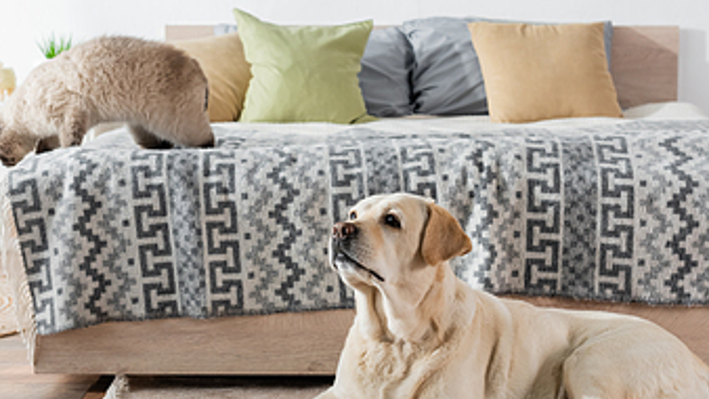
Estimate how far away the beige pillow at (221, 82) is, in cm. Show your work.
Edges: (197, 38), (237, 120)
Real size ≈ 33.3 cm
Size in pixels = √((237 − 197)² + (120 − 38)²) = 91 px
Focal length ≈ 880 px
Depth = focal length × real size / size in pixels = 880 × 33.3 / 91 = 322.0 cm
